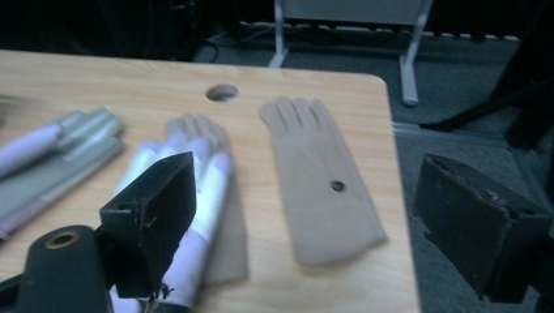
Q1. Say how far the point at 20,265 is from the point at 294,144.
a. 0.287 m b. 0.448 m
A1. a. 0.287 m

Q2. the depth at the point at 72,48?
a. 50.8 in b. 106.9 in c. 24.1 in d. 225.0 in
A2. a. 50.8 in

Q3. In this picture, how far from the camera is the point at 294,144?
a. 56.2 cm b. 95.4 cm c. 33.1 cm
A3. c. 33.1 cm

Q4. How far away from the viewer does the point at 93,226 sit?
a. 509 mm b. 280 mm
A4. b. 280 mm

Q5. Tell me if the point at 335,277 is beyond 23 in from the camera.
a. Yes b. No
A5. b. No

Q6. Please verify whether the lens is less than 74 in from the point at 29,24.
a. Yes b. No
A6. a. Yes

